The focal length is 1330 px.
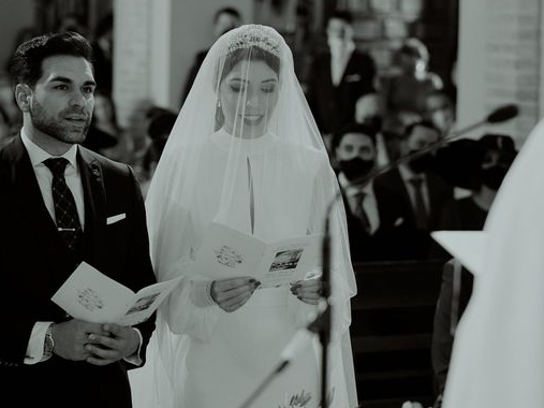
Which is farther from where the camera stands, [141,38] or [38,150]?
[141,38]

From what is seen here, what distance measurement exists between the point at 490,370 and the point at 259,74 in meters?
2.72

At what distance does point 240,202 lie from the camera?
4.52m

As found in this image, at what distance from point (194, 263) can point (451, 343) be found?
892 mm

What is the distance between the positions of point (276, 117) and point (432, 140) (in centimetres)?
496

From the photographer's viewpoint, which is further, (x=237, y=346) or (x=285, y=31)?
(x=285, y=31)

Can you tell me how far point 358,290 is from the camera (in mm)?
6219

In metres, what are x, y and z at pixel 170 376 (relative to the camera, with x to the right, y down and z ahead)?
(-0.35, 0.58, 4.51)

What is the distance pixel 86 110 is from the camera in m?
3.95

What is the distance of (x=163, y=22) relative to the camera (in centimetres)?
1308

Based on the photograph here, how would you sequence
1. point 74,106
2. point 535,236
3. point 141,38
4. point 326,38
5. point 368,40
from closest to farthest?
1. point 535,236
2. point 74,106
3. point 141,38
4. point 326,38
5. point 368,40

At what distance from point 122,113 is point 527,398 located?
12.8 metres

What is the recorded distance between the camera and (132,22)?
45.8ft

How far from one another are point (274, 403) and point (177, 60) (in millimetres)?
8845

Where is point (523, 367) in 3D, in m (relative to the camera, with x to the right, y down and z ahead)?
(0.34, 0.22, 1.84)

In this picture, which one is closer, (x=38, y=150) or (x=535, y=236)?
(x=535, y=236)

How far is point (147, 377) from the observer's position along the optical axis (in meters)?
4.63

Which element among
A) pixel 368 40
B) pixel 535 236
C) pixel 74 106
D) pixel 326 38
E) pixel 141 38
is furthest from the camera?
pixel 368 40

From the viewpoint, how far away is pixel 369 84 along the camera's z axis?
13.3m

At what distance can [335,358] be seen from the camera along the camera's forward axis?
181 inches

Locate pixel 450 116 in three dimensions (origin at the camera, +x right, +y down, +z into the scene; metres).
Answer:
(1.77, -0.87, 13.27)

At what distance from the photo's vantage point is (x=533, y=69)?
31.0 ft

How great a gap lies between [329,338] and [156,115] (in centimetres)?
652
